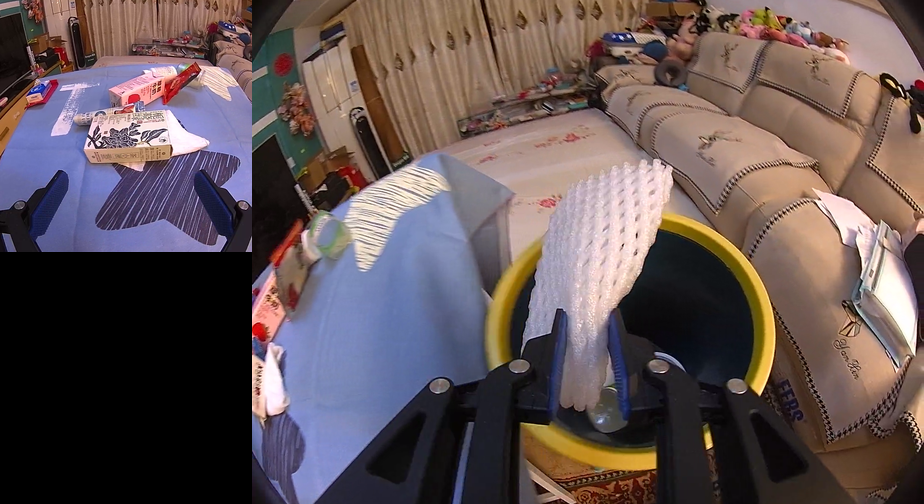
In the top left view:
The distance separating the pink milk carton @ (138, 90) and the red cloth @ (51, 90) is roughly 10.7 inches.
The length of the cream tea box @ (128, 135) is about 4.5 inches.
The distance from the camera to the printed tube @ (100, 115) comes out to 10.2 inches.
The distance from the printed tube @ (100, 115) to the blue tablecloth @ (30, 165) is 6.0 inches.
